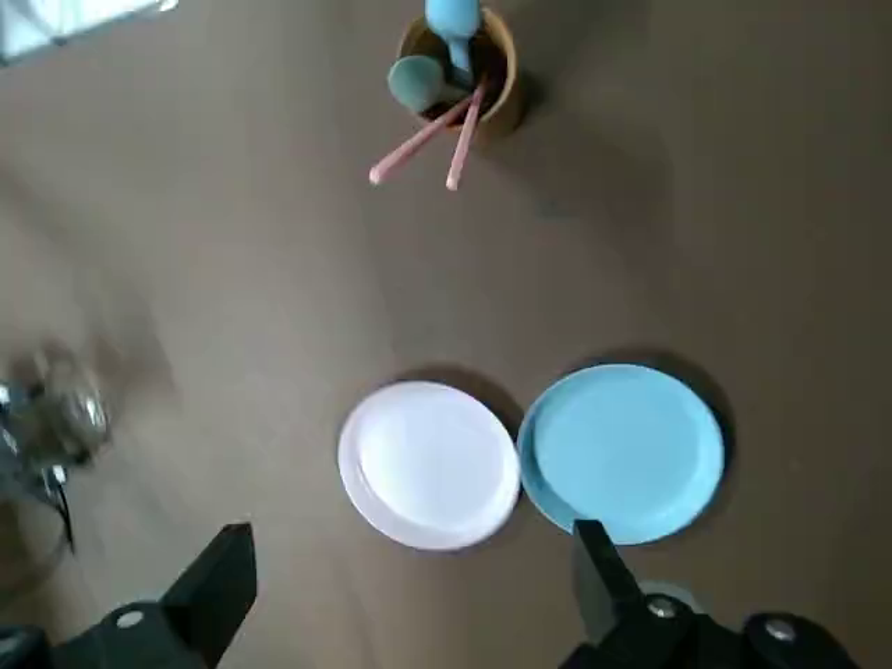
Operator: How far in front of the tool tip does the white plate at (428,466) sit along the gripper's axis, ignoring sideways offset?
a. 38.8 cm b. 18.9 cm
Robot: a
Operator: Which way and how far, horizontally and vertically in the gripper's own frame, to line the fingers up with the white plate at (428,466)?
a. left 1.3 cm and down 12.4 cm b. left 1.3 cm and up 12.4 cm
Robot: a
